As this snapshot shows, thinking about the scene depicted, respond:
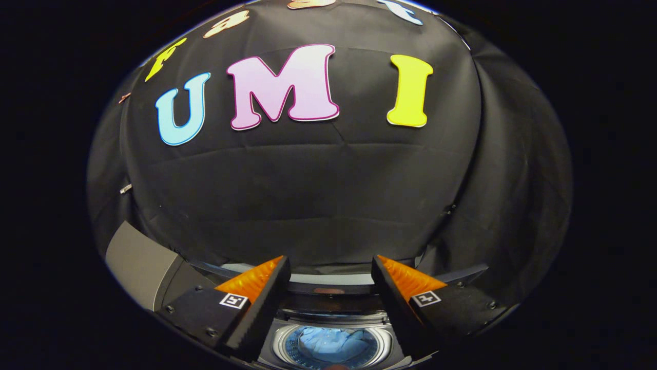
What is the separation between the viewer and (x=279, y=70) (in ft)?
1.171

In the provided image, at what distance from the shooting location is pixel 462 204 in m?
0.601

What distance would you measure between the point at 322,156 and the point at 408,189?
0.365 metres

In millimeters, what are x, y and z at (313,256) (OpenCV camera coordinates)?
(-97, 393, 840)

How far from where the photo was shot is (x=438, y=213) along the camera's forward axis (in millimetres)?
703

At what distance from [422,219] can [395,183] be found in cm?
29.1

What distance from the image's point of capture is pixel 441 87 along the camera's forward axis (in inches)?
14.99

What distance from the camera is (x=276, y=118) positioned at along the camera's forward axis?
458mm

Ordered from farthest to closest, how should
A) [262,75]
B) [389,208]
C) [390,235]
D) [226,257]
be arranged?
[226,257] → [390,235] → [389,208] → [262,75]

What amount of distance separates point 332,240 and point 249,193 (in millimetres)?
441

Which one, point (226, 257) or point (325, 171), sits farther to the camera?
point (226, 257)

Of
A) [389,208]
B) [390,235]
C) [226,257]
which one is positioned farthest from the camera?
[226,257]

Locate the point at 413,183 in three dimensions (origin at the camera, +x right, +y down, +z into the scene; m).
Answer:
(0.319, -0.041, 0.606)

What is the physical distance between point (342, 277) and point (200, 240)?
95.2 centimetres

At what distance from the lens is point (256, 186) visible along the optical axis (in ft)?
1.934

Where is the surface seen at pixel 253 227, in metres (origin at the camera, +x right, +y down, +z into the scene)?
(-0.365, 0.189, 0.705)

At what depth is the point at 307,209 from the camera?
2.158 ft

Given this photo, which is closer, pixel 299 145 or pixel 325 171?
pixel 299 145

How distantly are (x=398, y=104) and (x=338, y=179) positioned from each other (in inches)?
14.29

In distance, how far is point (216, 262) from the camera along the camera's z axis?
92.9 cm

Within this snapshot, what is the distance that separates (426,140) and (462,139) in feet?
0.639

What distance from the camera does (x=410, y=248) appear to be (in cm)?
84.2

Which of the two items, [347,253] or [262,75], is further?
[347,253]
